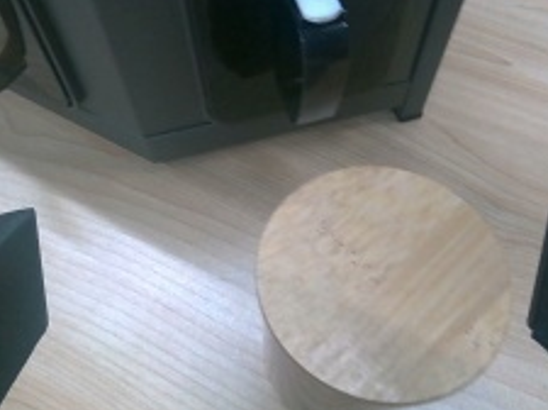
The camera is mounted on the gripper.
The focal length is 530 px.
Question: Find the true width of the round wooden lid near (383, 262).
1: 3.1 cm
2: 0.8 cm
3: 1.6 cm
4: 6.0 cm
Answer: 4

